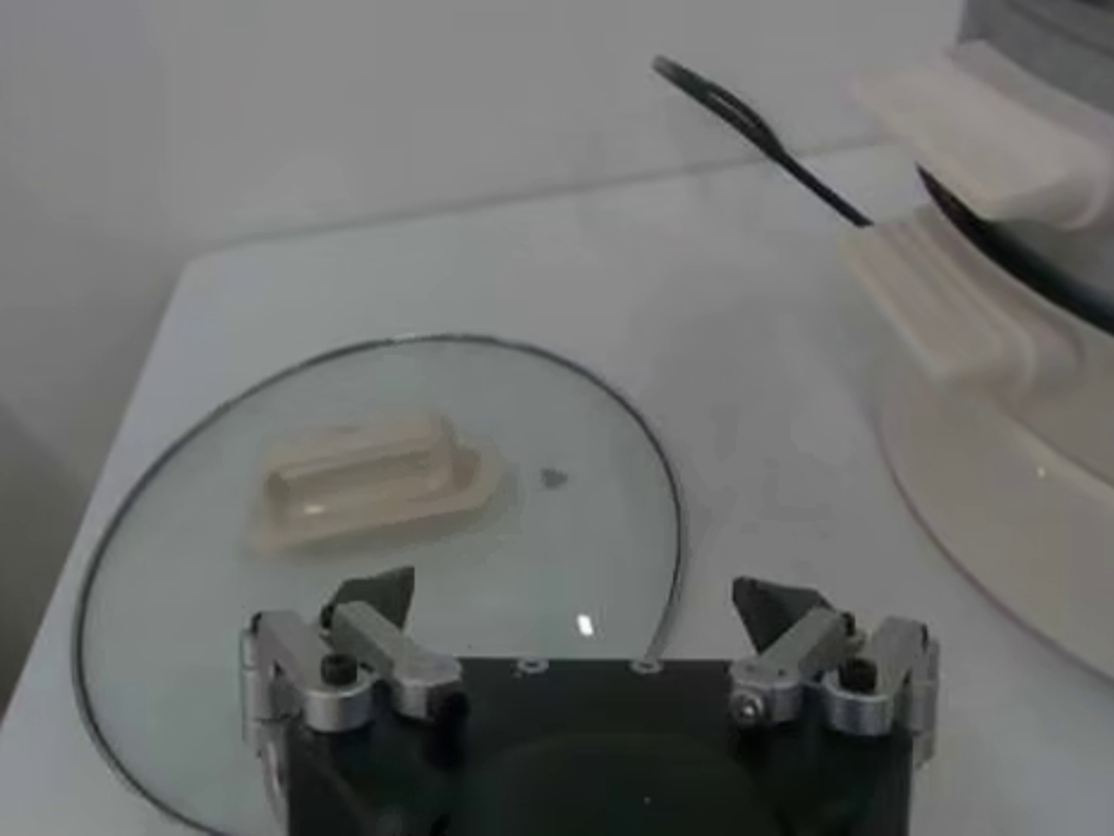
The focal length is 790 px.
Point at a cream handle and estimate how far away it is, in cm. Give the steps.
Position in the image: (358, 482)
Edges: (255, 503), (483, 449)
Size in the image = sqrt((483 - 255)**2 + (503 - 449)**2) = 234 px
Physical size ~ 10.1 cm
Depth = focal length * physical size / size in the image = 790 * 10.1 / 234 = 34.1 cm
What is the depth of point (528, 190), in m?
0.584
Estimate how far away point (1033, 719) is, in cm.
28.0
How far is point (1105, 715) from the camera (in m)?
0.278
